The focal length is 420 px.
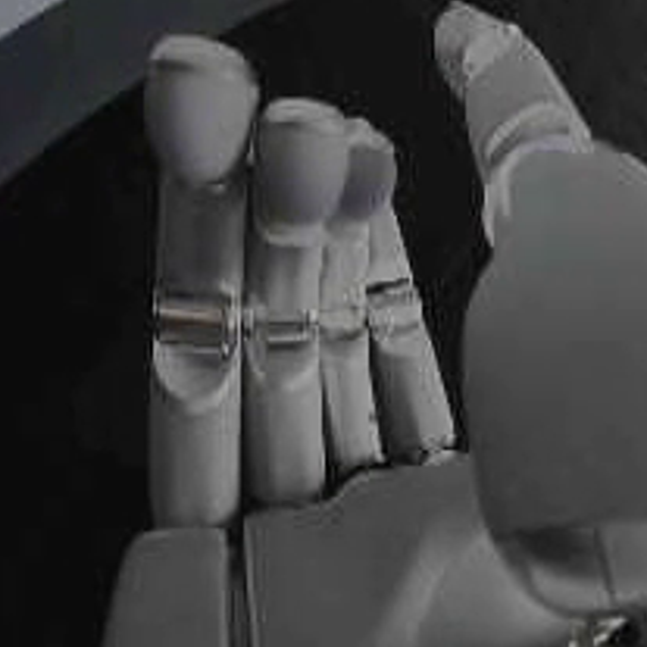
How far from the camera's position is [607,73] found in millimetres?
1014

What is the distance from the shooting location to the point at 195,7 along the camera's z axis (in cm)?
24.8

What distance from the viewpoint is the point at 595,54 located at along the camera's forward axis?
99.5 cm

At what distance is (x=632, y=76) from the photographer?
1.064m

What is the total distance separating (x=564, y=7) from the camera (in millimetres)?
946

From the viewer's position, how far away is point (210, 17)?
0.890 ft
